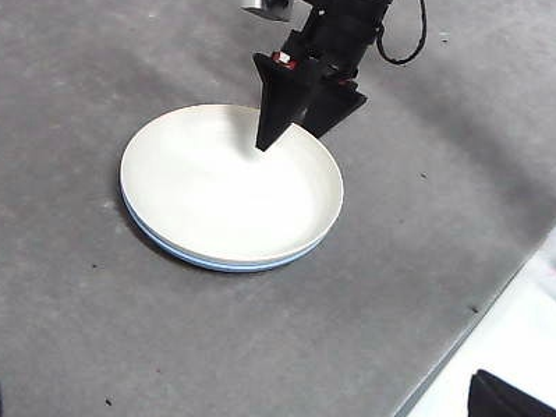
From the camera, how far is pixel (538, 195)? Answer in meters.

Estimated at 0.681 meters.

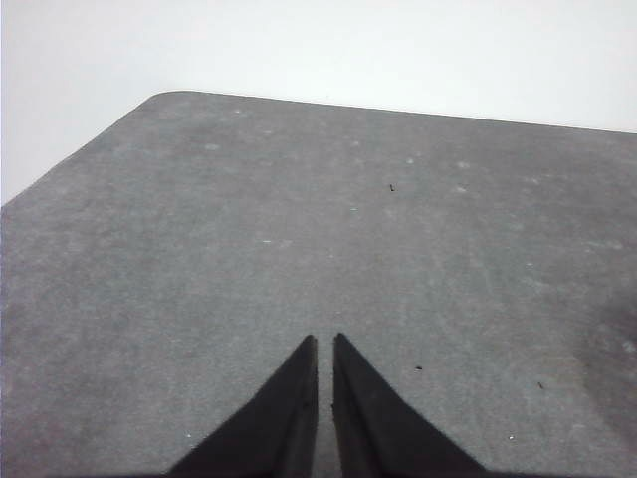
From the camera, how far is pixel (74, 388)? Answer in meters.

Estimated at 0.245 meters.

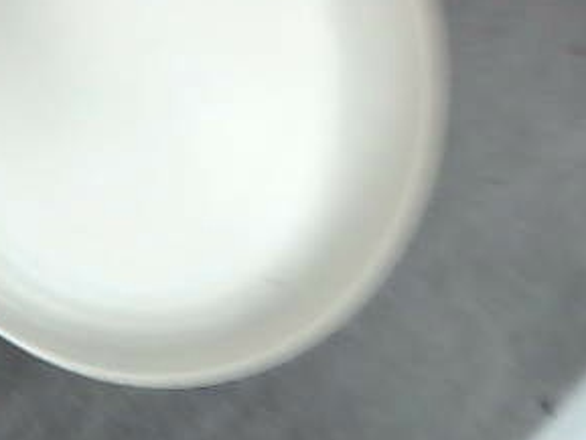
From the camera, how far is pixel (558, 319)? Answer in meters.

Estimated at 0.436 meters.

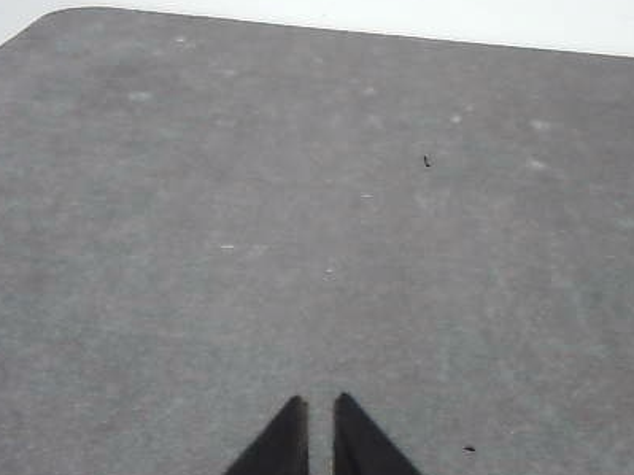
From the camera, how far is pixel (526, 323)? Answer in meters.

Estimated at 0.343 meters.

